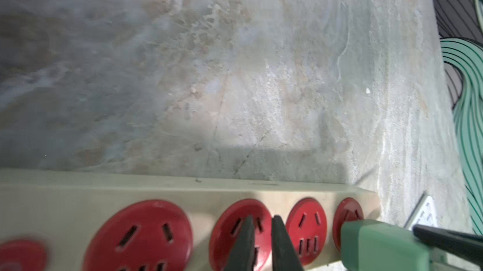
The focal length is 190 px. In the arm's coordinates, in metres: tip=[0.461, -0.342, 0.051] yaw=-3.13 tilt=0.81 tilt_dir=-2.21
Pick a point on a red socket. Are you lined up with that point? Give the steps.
Red socket: pixel (221, 237)
Where the gripper would land if it went straight down: (253, 216)
Offset right in the image ≈ -0.017 m
Offset up in the image ≈ -0.006 m
Image right, in the arm's axes = (cos(yaw), sin(yaw)) = (cos(-3.13), sin(-3.13)) = (-1.000, -0.012)
Image up, in the arm's axes = (-sin(yaw), cos(yaw)) = (0.012, -1.000)
Move = offset right × image right + offset up × image up = -0.017 × (-1.000, -0.012) + (-0.006) × (0.012, -1.000) = (0.017, 0.006) m
Goal = tip + move = (0.461, -0.342) + (0.017, 0.006) = (0.478, -0.336) m
Length of the move = √(0.017² + 0.006²) = 0.018 m
Lined up (within 0.02 m)? 0.018 < 0.02, so yes
